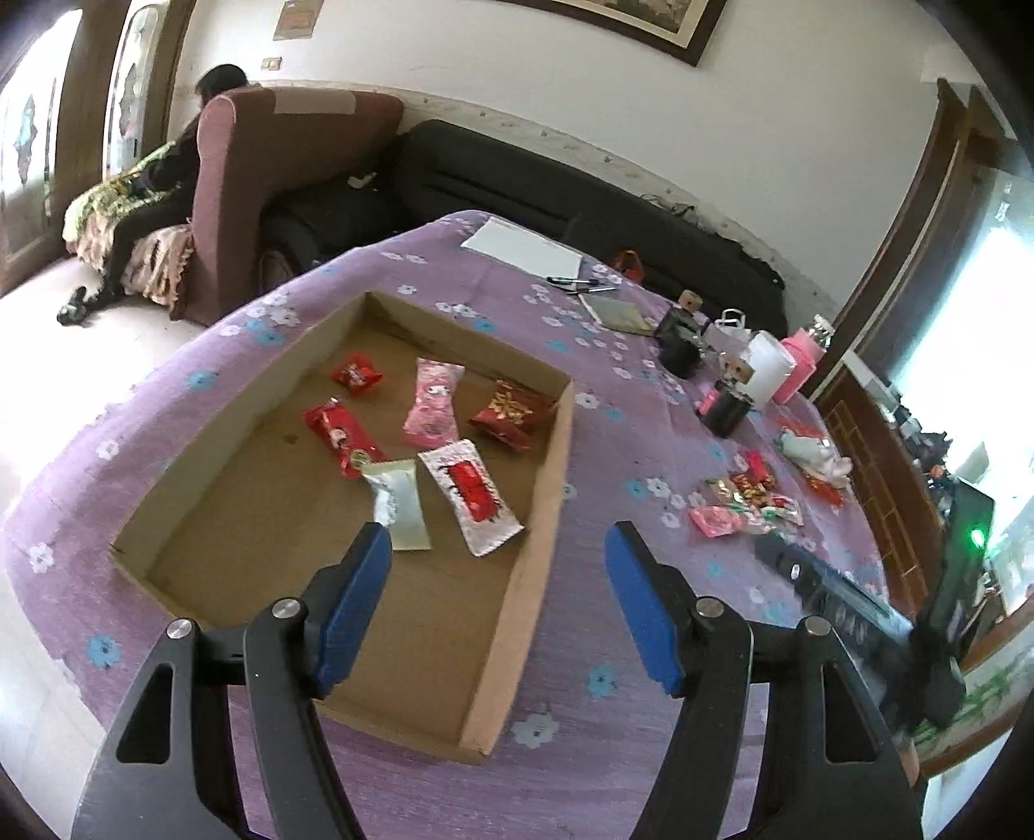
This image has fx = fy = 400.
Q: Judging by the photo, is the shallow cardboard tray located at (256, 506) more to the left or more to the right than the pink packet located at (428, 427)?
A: Left.
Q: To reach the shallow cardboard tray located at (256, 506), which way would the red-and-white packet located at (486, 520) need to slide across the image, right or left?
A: Left.
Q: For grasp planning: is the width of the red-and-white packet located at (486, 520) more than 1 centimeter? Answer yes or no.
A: Yes.
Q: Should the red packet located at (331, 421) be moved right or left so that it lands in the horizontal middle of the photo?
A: Right.
